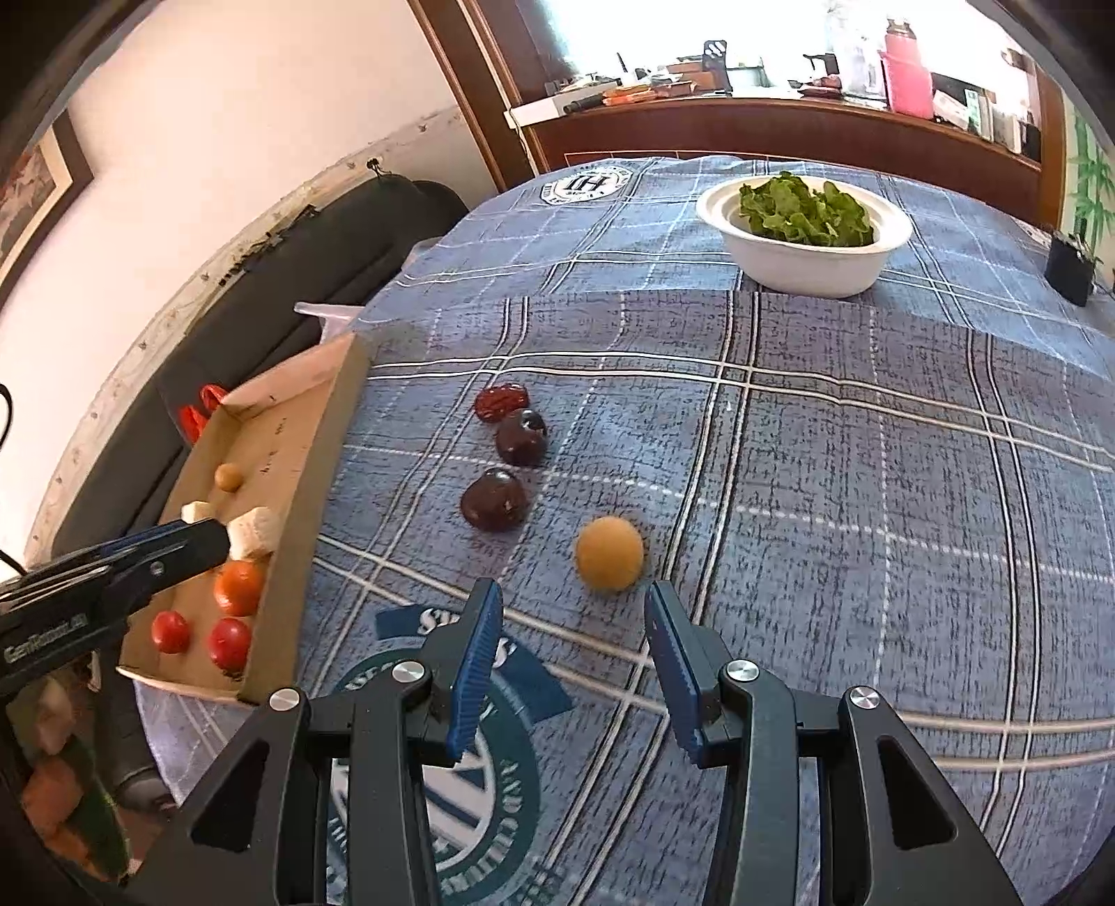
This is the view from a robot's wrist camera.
Does a 10 mm opening suffice to grasp the tan round fruit across its width? Reply YES or NO.
NO.
For this photo, is the tan round fruit or the cardboard tray closer to the camera?
The tan round fruit.
Tell me the distance from the viewpoint to the wrinkled red date.
Around 230 mm.
